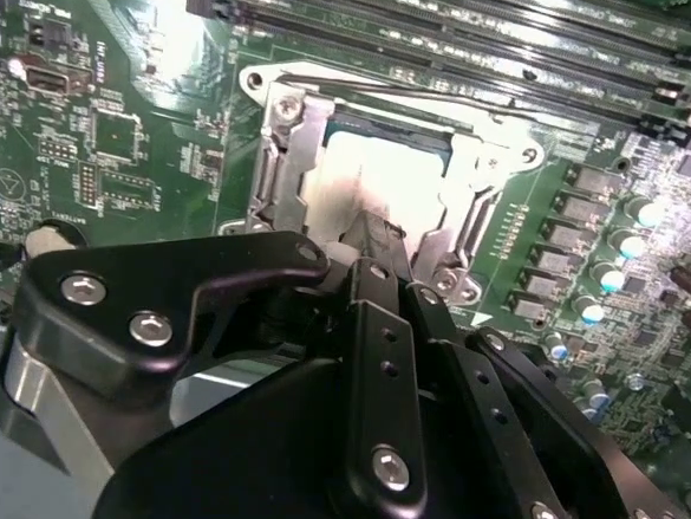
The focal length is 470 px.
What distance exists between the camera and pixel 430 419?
0.285ft

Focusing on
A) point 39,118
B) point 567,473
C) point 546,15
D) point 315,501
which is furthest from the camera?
point 39,118

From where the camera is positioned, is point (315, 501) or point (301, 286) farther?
point (301, 286)

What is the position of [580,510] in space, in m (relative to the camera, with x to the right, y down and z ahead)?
(0.044, 0.047, 0.087)

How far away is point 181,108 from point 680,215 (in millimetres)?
181

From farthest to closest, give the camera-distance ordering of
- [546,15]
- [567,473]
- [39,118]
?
[39,118]
[546,15]
[567,473]

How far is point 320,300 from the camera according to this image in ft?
0.360

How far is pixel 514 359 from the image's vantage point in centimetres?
11.5

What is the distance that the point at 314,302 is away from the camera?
109 mm

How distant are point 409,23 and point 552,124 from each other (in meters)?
0.058

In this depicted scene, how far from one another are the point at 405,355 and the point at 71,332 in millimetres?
56

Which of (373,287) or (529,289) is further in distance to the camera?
(529,289)

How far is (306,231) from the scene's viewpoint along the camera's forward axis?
171 mm

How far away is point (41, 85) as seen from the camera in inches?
5.76

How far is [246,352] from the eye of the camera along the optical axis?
106 millimetres

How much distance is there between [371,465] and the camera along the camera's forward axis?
6.1 cm

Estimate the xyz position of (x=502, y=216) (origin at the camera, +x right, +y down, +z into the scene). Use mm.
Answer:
(57, -15, 171)

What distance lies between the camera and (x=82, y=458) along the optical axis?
0.064m

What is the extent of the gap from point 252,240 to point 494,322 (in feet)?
0.399

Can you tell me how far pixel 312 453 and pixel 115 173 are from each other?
5.64 inches

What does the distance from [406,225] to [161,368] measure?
0.375 feet

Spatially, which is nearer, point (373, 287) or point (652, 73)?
point (373, 287)

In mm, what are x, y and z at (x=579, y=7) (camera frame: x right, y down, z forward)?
(70, -75, 140)
